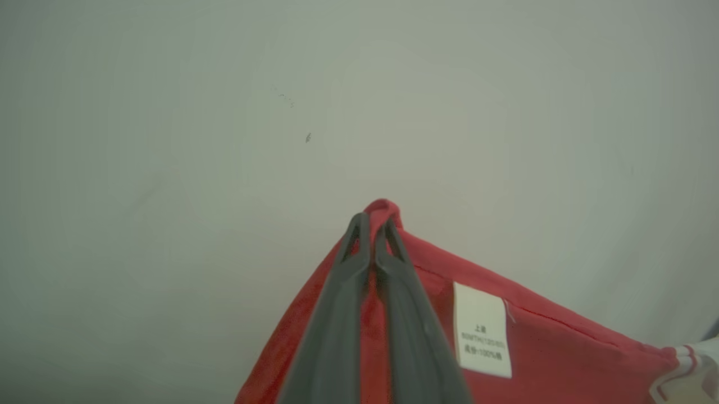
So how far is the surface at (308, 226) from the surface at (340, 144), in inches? Close to 3.6 inches.
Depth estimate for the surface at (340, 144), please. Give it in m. It's about 0.272 metres away.
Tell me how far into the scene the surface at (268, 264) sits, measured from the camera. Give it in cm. It's roughly 28.4 centimetres from the lens.
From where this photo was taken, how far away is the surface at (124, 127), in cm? I'd say 21.0 centimetres.
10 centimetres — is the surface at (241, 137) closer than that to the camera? Nope.
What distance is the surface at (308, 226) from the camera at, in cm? It's about 28.6 centimetres away.
